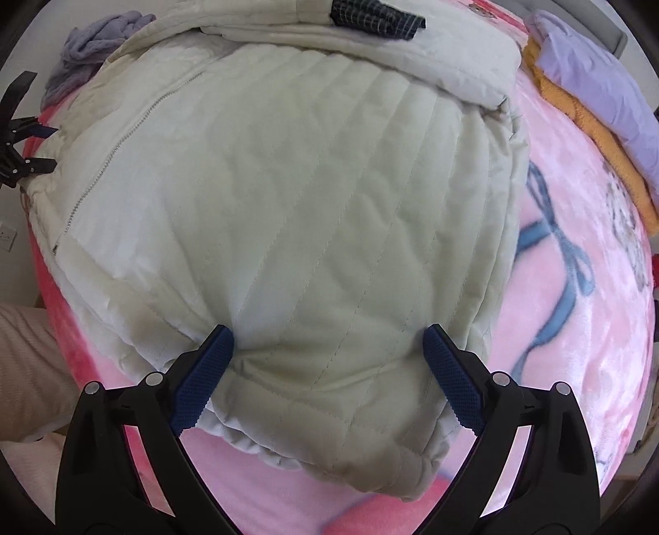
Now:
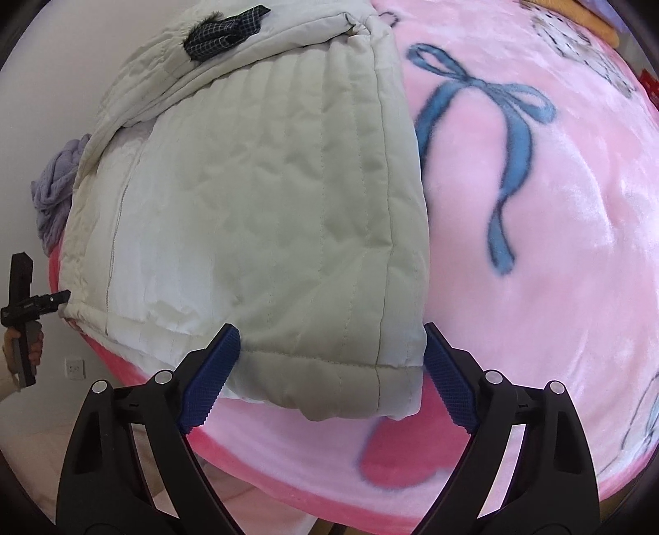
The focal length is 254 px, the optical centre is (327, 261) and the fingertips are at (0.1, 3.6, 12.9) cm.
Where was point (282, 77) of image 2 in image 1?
[421, 110]
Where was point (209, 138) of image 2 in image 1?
[310, 112]
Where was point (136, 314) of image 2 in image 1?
[108, 263]
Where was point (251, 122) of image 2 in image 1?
[372, 133]
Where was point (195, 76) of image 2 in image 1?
[321, 34]
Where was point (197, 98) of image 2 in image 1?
[307, 57]
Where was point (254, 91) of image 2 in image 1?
[385, 102]
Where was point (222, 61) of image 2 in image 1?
[361, 41]
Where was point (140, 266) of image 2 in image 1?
[142, 211]
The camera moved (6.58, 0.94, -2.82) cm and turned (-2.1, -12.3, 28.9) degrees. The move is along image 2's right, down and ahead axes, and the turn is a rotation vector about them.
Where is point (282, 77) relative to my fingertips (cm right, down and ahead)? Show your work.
Match in image 1: (421, 110)
Lens distortion: too large to triangulate
Depth ≈ 15.0 cm
Right of the camera ≈ -3.4 cm
Down from the camera ≈ -13.7 cm
From the fingertips = (right, down, depth) − fingertips = (-3.4, -13.7, 15.0) − (0.1, 3.6, 12.9) = (-3.5, -17.3, 2.1) cm
If I closed now, would that point be between the fingertips? no
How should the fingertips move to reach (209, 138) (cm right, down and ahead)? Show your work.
Match in image 1: (310, 112)
Lens distortion: too large to triangulate
Depth ≈ 16.1 cm
Right of the camera ≈ -9.0 cm
Down from the camera ≈ -9.3 cm
From the fingertips = (right, down, depth) − fingertips = (-9.0, -9.3, 16.1) − (0.1, 3.6, 12.9) = (-9.1, -12.9, 3.2) cm
If I closed now, would that point be between the fingertips? no
